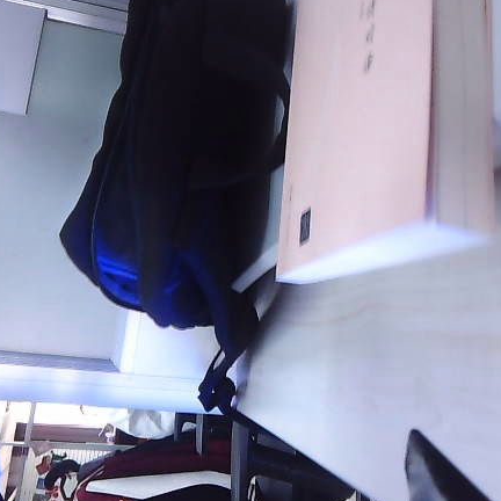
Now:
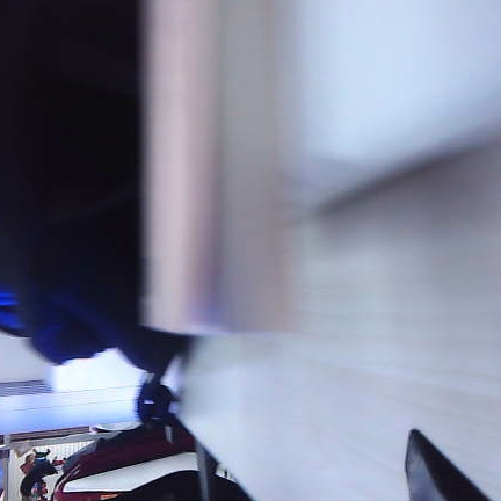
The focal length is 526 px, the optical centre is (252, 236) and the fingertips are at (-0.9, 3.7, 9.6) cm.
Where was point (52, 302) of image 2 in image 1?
[181, 257]
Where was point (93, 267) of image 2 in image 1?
[212, 236]
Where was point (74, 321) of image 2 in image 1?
[193, 281]
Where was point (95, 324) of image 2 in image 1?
[207, 289]
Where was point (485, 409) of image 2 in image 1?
out of view
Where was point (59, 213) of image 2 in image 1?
[194, 182]
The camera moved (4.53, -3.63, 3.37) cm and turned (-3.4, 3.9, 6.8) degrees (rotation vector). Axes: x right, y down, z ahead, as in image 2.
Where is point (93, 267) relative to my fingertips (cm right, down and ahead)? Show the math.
Match in image 1: (212, 236)
Lens distortion: small
Without the rotation = (212, 236) rotated by (3.4, -3.9, -6.8) degrees = (174, 212)
Parallax in x = 174 - 93 = 81 px
Pixels from centre = 174 - 252 = -78 px
Depth = (focal length · move right - pixels from centre · move ahead) / parallax = (526 · 4.53 - (-78) · 3.37) / 81 = (2382.78 - (-262.86)) / 81 = 2645.64 / 81 = 32.7 cm
Right of the camera = (x - centre x) · depth / focal length = (93 - 252) · 32.7 / 526 = -9.9 cm
Down from the camera = (y - centre y) · depth / focal length = (267 - 236) · 32.7 / 526 = 1.9 cm
Offset = (right, down, depth) - fingertips = (-9.9, 1.9, 32.7) - (-0.9, 3.7, 9.6) = (-9.0, -1.8, 23.1) cm
If I closed now, would that point be between the fingertips? no
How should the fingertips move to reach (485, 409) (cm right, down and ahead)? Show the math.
Match in image 1: out of view, so can't triangulate
Depth ≈ 14.1 cm
Right of the camera = (x - centre x) · depth / focal length = (485 - 252) · 14.1 / 526 = 6.2 cm
Down from the camera = (y - centre y) · depth / focal length = (409 - 236) · 14.1 / 526 = 4.6 cm
Offset = (right, down, depth) - fingertips = (6.2, 4.6, 14.1) - (-0.9, 3.7, 9.6) = (7.1, 0.9, 4.5) cm
If I closed now, would that point be between the fingertips? no
